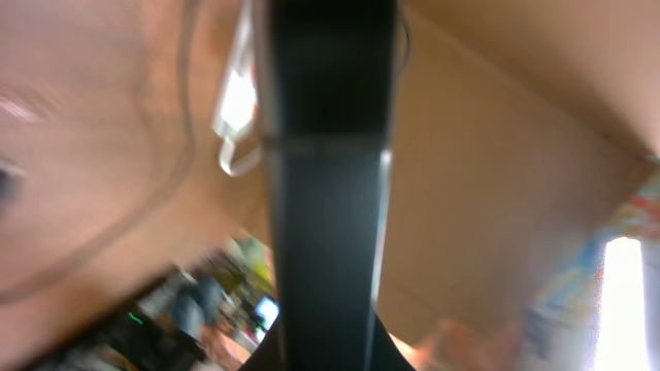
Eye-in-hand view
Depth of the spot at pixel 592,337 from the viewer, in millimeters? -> 2143
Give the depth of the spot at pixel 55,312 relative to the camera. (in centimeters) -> 37.7
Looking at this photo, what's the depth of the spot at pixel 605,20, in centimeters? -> 49.6
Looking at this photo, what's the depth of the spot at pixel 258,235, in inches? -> 41.0
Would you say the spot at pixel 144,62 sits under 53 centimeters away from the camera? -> Yep
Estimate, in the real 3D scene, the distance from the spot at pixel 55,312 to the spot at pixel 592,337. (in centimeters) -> 280.4
